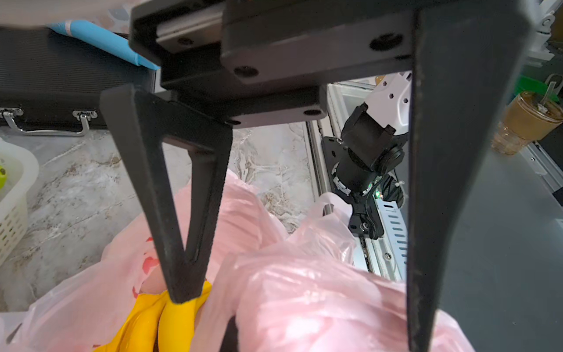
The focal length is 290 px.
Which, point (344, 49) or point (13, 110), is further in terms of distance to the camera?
point (13, 110)

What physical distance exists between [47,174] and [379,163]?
48.5 cm

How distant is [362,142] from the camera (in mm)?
437

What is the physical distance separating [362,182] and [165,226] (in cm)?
43.1

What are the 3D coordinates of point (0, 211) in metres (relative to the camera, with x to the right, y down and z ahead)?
(-0.266, 0.032, 0.252)

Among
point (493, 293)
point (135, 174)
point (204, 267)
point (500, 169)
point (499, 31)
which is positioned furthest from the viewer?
point (500, 169)

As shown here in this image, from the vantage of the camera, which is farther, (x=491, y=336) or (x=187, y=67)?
(x=491, y=336)

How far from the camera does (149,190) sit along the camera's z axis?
9.9 centimetres

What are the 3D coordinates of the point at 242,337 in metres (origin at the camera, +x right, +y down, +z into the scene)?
(-0.011, 0.041, 0.080)

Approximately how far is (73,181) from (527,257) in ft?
2.421

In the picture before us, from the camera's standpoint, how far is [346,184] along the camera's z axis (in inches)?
20.11

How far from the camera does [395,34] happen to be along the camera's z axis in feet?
0.238

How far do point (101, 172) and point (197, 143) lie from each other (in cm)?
38.3

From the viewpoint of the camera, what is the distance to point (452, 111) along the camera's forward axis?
0.066 m

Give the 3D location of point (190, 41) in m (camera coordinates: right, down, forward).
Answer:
(-0.032, -0.044, 0.099)

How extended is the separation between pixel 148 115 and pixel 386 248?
45.1 centimetres

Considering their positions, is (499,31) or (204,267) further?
(204,267)

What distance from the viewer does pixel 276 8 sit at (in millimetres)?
73

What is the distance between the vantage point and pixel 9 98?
1.266 ft

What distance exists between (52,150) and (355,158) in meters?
0.475

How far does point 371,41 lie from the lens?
2.97 inches

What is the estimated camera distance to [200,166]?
0.440ft

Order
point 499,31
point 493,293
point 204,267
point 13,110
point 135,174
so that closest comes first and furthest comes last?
1. point 499,31
2. point 135,174
3. point 204,267
4. point 13,110
5. point 493,293
